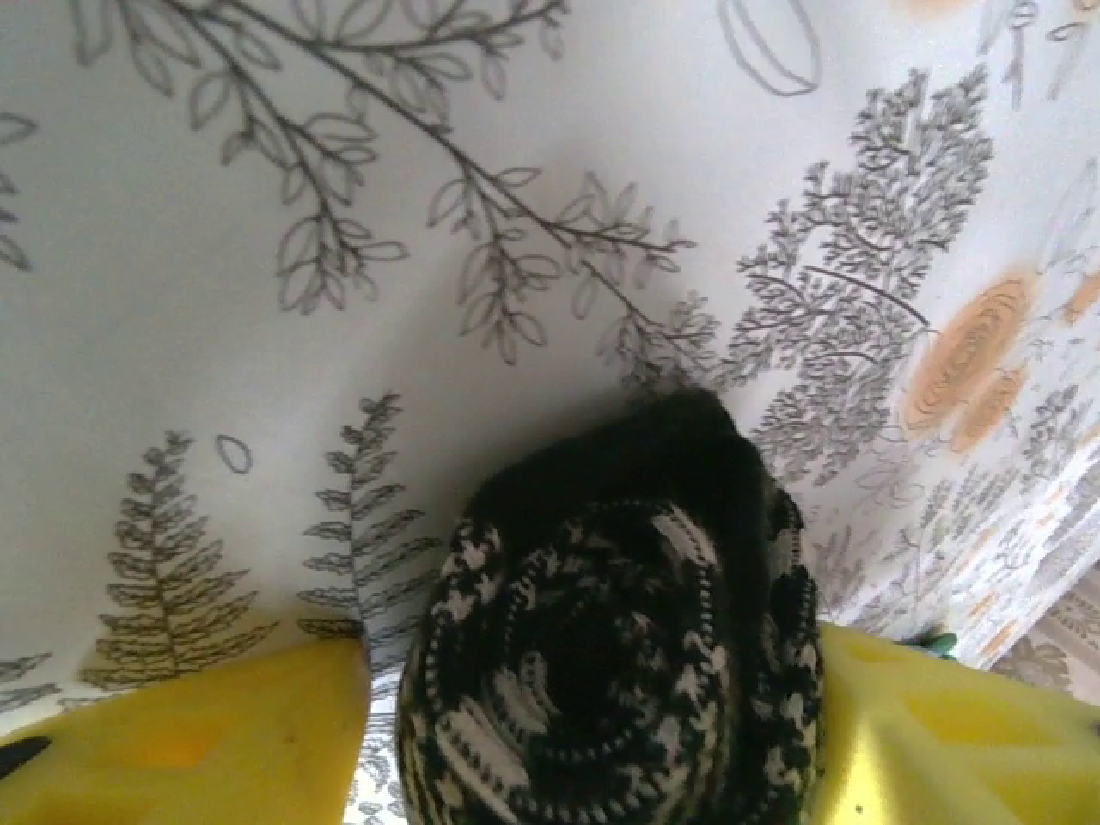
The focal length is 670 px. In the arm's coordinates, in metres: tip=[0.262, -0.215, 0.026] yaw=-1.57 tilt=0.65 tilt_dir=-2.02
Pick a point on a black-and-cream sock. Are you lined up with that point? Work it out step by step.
Black-and-cream sock: pixel (602, 653)
Going straight down, the gripper lands at: (513, 586)
Offset right in the image ≈ -0.001 m
Offset up in the image ≈ 0.016 m, after correcting for the viewing angle (in raw pixels, the point is below the landing spot)
Image right, in the arm's axes = (cos(yaw), sin(yaw)) = (cos(-1.57), sin(-1.57)) = (0.001, -1.000)
Image up, in the arm's axes = (-sin(yaw), cos(yaw)) = (1.000, 0.001)
Move = offset right × image right + offset up × image up = -0.001 × (0.001, -1.000) + 0.016 × (1.000, 0.001) = (0.016, 0.001) m
New position = tip + move = (0.262, -0.215) + (0.016, 0.001) = (0.278, -0.214) m
Length of the move = √(0.016² + 0.001²) = 0.016 m
Lined up (within 0.02 m)? 0.016 < 0.02, so yes
